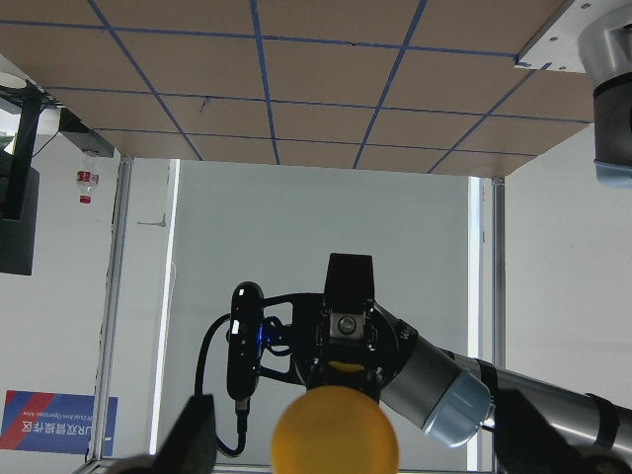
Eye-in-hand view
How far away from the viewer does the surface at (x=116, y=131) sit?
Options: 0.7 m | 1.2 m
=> 1.2 m
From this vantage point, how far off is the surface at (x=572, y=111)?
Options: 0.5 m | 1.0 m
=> 1.0 m
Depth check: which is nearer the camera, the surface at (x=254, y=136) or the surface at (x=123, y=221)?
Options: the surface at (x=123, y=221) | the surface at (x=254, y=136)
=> the surface at (x=254, y=136)
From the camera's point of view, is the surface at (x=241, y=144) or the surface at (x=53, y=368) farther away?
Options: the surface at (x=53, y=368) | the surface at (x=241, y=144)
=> the surface at (x=53, y=368)
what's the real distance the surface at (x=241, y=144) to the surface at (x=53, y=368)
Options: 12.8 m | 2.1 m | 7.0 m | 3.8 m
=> 2.1 m
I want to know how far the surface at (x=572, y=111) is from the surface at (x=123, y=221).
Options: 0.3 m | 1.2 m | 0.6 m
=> 1.2 m
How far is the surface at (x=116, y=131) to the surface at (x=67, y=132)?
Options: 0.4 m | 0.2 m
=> 0.2 m
